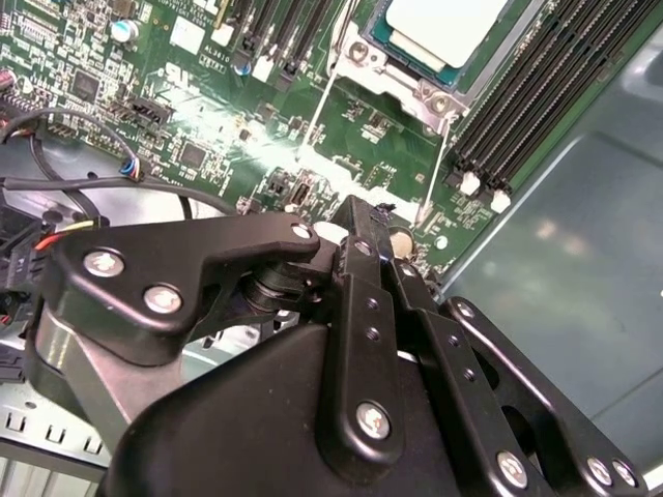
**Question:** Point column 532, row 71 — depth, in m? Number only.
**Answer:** 0.194

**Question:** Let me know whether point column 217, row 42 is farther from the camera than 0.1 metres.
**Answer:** Yep.

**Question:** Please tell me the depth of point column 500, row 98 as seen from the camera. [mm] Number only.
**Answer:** 199

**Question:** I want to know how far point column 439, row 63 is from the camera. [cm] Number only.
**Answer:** 18.7

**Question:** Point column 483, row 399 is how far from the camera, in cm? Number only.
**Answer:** 7.9

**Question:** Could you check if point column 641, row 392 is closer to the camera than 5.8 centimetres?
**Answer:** Nope.

